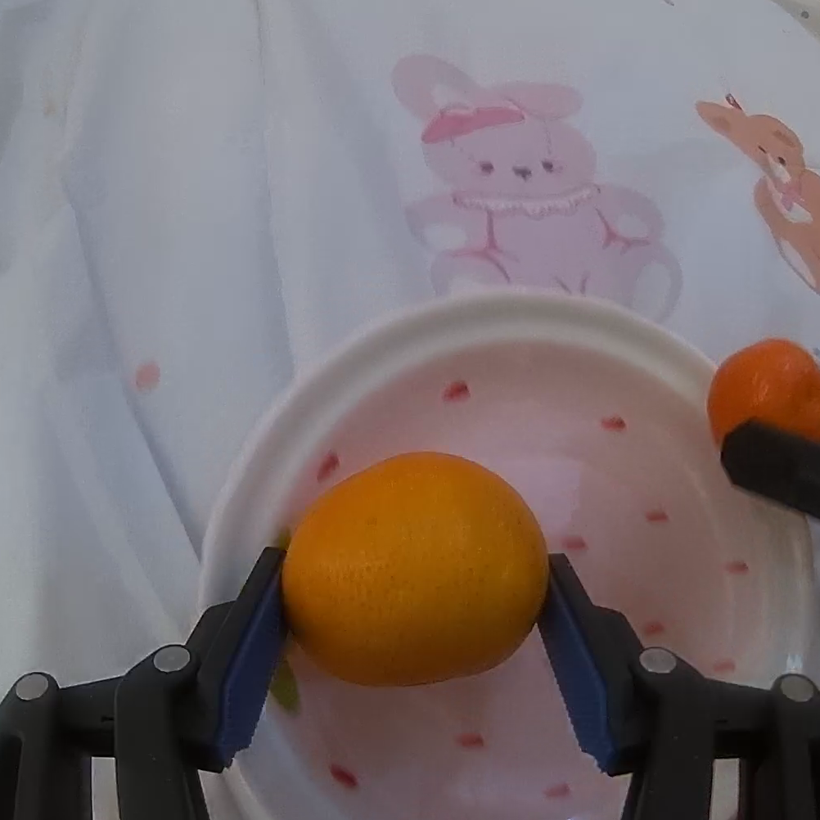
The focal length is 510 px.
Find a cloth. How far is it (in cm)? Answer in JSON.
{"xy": [157, 168], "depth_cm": 16.7}
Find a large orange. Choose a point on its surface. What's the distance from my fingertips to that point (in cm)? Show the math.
Where the fingertips would meet: pixel (412, 564), depth: about 13.1 cm
Large orange: pixel (416, 567), depth: about 8.9 cm
Ahead = object depth - fingertip depth = 8.9 - 13.1 = -4.2 cm
Right of the fingertips: about 0.1 cm
Down from the fingertips: about -1.1 cm
Straight-line distance = sqrt(ahead^2 + right^2 + down^2) = sqrt((-4.2)^2 + 0.1^2 + (-1.1)^2) = 4.3 cm
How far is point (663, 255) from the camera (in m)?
0.183
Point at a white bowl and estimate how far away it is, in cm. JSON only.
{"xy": [457, 800], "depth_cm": 12.3}
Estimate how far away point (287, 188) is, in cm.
17.2
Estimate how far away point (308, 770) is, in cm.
11.2
